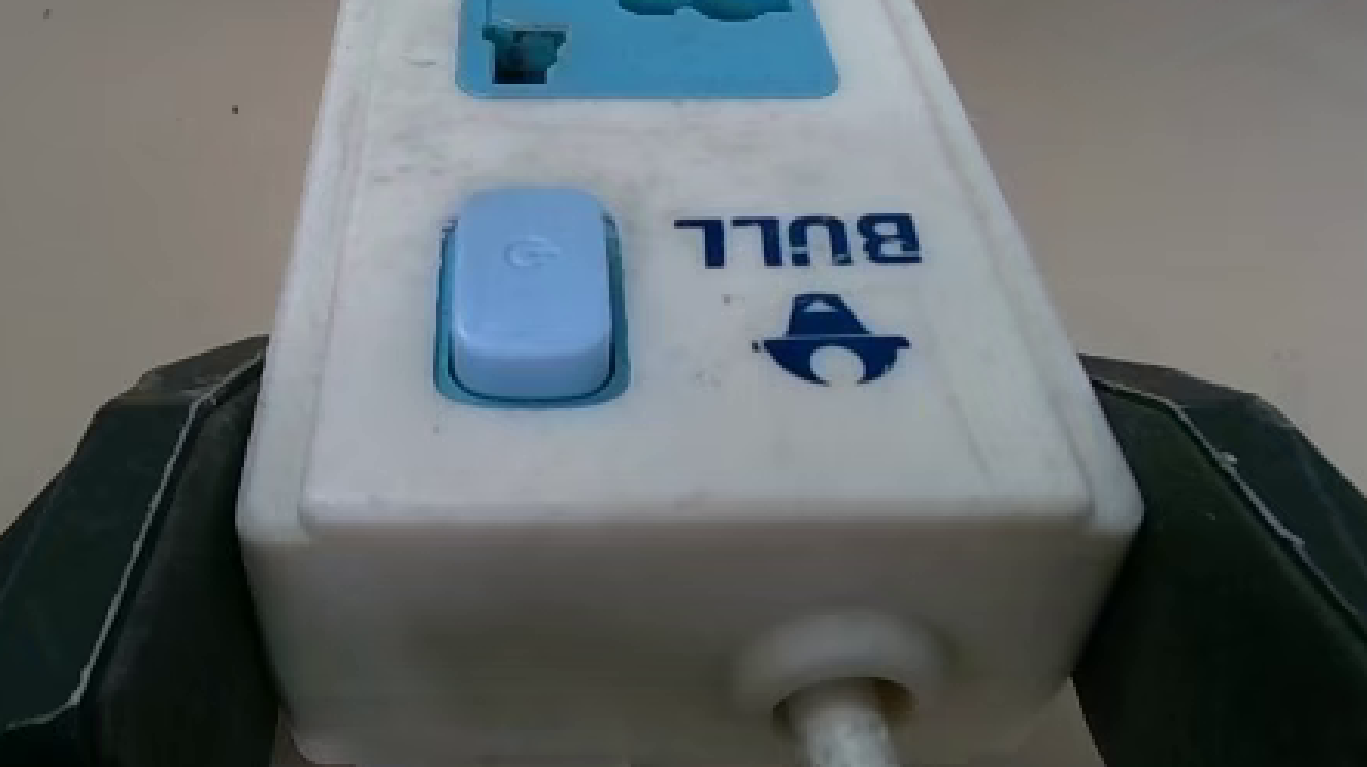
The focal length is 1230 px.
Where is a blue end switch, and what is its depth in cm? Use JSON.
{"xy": [527, 301], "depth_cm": 7.7}
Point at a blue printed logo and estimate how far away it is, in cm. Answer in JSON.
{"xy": [824, 323], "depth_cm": 8.1}
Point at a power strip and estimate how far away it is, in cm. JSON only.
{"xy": [678, 409], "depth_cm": 7.5}
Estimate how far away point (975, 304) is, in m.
0.082
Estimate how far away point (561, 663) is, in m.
0.077
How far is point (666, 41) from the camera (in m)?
0.107
